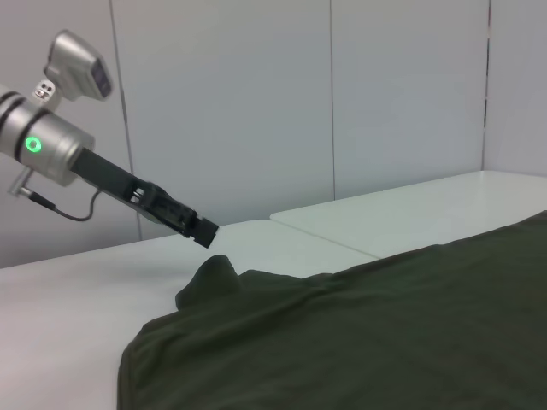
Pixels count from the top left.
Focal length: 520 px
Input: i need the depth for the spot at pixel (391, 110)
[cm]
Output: Estimated at 106.0 cm.
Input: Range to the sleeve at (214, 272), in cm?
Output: Maybe 55.7 cm.
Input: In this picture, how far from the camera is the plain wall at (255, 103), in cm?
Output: I'd say 91.0 cm.
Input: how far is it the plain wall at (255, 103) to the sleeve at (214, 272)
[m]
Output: Just about 0.434 m.
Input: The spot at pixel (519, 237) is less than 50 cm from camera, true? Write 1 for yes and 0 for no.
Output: 0
